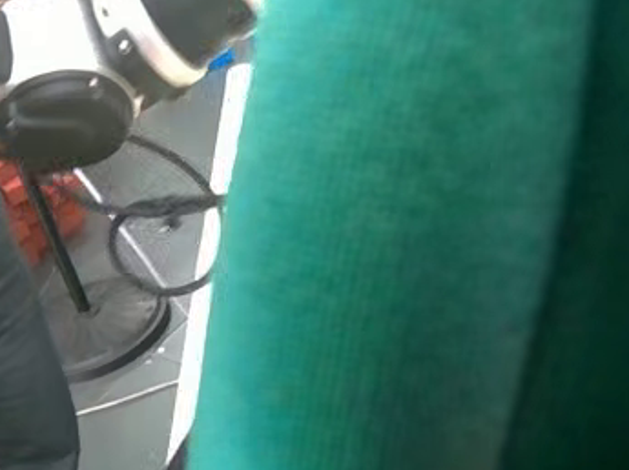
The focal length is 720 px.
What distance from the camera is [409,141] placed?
5.4 centimetres

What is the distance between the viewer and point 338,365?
0.053 m

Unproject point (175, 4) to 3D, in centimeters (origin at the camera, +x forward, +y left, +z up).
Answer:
(31.8, 6.1, 10.0)

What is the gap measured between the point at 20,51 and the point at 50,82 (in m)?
0.019

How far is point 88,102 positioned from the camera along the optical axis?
32.3cm

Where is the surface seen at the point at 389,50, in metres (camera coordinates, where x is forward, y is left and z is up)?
(0.054, -0.005, 0.013)

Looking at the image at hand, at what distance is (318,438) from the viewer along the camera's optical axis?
0.175 feet

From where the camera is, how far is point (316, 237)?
5.4cm

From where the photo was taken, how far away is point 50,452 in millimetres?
860

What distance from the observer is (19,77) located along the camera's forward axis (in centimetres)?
31.5

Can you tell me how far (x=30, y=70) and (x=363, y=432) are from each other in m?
0.306

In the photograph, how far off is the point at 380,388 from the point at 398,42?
25mm

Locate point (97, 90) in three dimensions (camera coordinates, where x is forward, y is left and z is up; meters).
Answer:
(0.323, 0.098, 0.065)

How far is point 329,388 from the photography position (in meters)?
0.053

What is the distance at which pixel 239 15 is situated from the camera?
0.324 m
